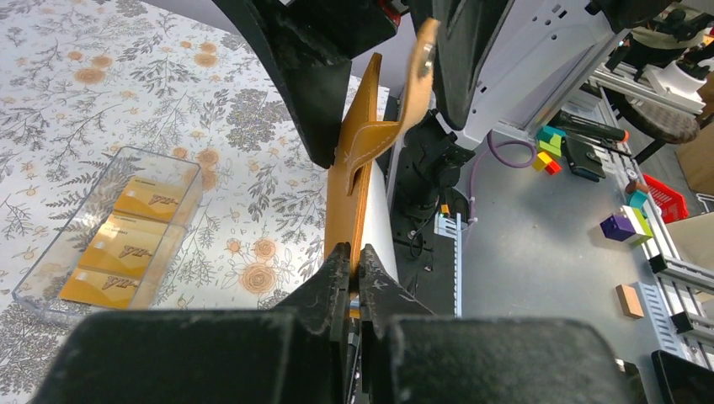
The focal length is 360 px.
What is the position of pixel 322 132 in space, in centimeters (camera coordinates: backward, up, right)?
(-20.0, 4.1, -2.0)

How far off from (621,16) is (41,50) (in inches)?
31.09

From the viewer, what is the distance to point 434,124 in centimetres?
47.5

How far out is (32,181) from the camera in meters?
0.439

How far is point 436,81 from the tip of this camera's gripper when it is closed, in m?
0.074

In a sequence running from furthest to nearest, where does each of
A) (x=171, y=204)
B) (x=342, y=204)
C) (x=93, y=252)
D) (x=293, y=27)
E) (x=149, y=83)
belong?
(x=149, y=83), (x=171, y=204), (x=93, y=252), (x=293, y=27), (x=342, y=204)

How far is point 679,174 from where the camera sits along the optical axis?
254.1 cm

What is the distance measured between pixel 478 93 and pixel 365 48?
0.255 metres

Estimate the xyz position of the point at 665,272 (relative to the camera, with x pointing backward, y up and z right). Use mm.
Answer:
(-636, -118, 545)

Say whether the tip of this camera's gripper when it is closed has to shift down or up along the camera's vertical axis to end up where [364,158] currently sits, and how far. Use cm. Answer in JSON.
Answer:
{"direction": "up", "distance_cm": 3.6}

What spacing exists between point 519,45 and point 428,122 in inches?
5.36

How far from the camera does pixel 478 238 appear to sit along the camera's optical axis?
0.577m

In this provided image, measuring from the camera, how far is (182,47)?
66.2cm

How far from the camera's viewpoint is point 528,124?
78.4 cm

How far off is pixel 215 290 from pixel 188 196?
120 millimetres

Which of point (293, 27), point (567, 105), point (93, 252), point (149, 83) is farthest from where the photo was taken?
point (567, 105)

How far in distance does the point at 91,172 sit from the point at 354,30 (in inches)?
17.19

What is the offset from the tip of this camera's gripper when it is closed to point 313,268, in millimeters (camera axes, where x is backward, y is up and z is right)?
(-323, -62, -57)

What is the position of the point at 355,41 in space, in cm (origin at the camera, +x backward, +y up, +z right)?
(-21.4, 9.7, -0.2)

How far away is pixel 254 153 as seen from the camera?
22.03 inches

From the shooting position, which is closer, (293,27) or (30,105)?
(293,27)

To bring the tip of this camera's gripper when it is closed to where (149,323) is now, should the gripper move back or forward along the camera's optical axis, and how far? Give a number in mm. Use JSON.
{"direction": "back", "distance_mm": 116}

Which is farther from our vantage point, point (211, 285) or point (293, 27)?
point (211, 285)

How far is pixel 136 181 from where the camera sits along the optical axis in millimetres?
461

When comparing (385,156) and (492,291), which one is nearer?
(492,291)

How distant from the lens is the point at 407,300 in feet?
0.290

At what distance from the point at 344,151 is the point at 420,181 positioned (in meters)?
0.366
